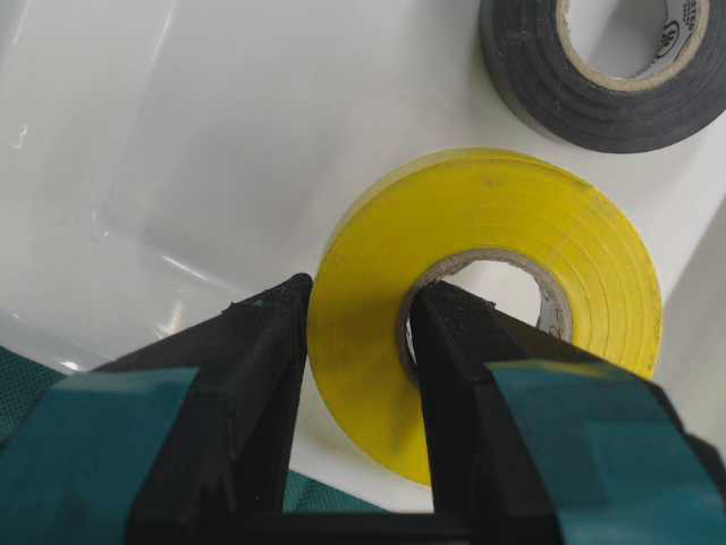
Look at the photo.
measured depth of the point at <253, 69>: 193 mm
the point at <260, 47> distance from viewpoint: 192 mm
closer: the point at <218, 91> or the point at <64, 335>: the point at <64, 335>
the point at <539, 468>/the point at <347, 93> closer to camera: the point at <539, 468>
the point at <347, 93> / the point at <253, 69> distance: 26 mm
